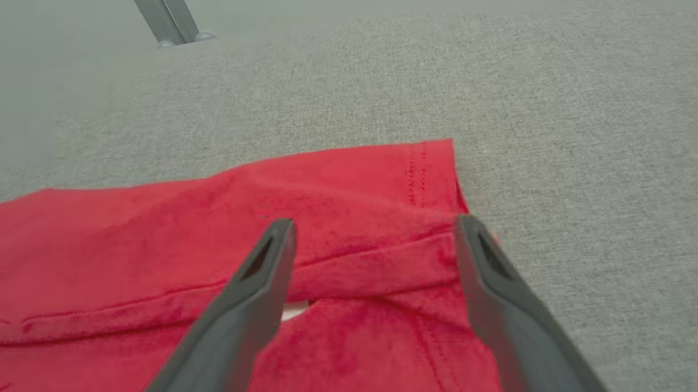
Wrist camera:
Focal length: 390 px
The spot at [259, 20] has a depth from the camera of 64.1 centimeters.
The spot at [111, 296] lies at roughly 14.8 centimeters from the camera.
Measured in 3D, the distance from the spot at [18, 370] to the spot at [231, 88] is 18.6 centimeters.
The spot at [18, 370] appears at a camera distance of 14.9 centimeters.
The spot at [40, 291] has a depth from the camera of 15.2 centimeters.
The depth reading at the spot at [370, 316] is 13.6 centimeters.
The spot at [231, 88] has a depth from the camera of 26.4 centimeters.
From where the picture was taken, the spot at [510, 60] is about 23.7 centimeters away.
